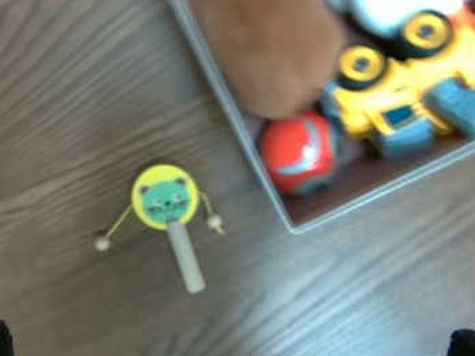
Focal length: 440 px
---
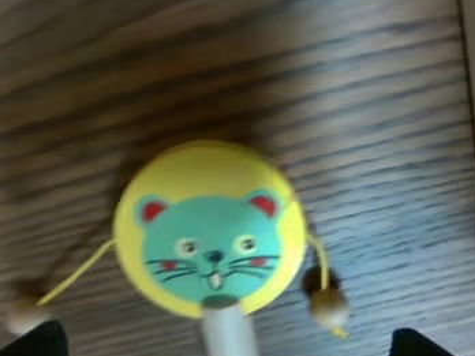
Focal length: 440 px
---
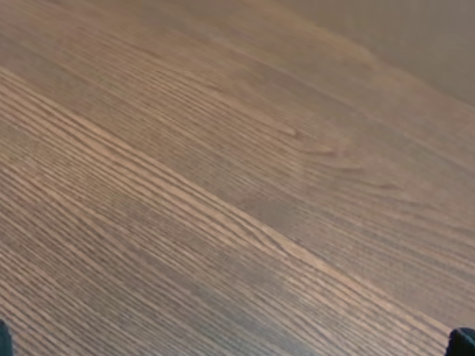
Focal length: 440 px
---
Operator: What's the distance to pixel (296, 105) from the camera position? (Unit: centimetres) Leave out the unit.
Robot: 43.9
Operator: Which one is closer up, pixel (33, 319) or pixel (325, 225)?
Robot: pixel (33, 319)
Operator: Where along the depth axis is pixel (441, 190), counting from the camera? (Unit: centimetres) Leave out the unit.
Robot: 41.3
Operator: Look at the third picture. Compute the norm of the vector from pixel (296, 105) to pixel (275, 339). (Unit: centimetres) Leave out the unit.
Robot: 25.0
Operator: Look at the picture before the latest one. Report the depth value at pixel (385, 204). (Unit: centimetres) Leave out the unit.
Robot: 12.3
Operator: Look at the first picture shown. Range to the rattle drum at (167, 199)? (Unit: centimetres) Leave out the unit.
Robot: 33.9
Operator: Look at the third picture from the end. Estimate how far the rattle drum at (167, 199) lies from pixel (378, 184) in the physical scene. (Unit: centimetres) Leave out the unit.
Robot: 15.7
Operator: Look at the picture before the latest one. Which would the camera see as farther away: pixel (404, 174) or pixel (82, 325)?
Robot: pixel (82, 325)
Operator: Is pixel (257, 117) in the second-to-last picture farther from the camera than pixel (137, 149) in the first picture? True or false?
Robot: False.
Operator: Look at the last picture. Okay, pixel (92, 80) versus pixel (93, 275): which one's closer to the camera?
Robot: pixel (93, 275)
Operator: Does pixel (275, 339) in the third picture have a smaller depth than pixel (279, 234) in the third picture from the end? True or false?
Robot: True.
